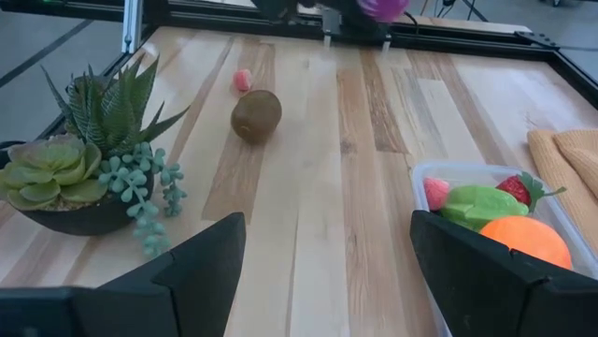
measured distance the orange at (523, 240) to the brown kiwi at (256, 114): 25.7 centimetres
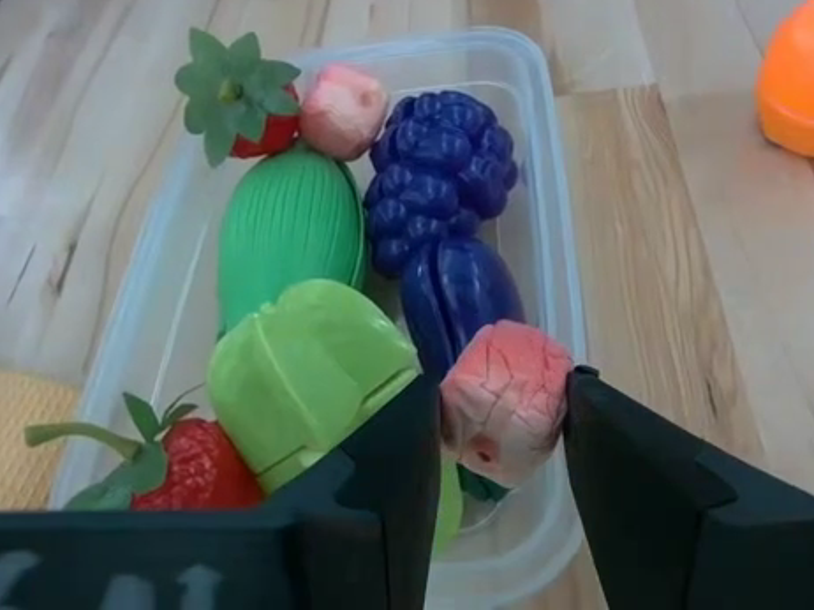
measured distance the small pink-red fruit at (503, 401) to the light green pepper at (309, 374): 4.9 centimetres
